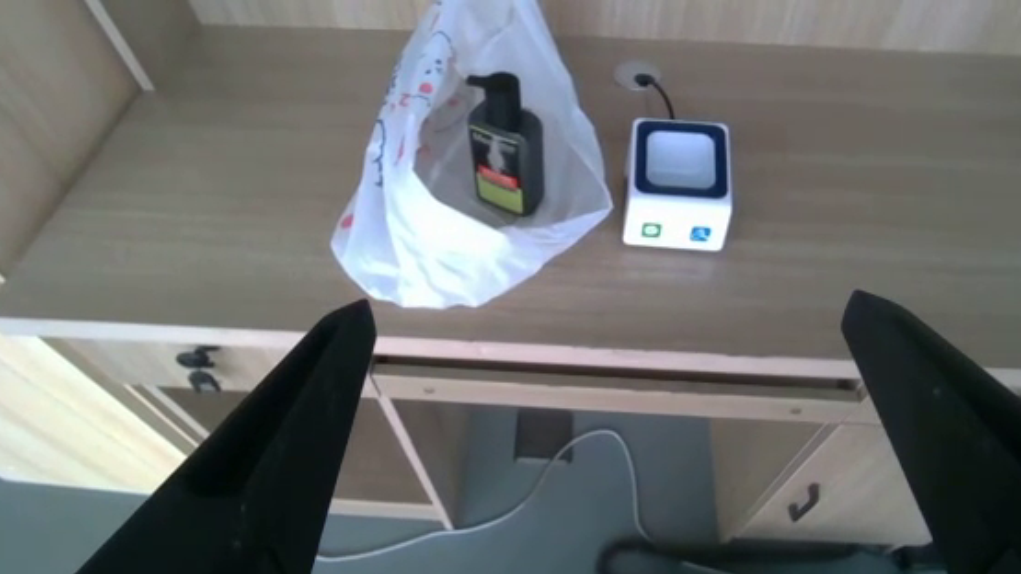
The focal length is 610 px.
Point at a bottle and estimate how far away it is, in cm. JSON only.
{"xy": [503, 126], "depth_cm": 52.5}
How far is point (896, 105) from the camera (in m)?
0.71
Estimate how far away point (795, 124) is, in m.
0.69
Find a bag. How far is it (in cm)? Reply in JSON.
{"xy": [433, 251], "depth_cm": 47.3}
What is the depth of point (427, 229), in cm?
46.0
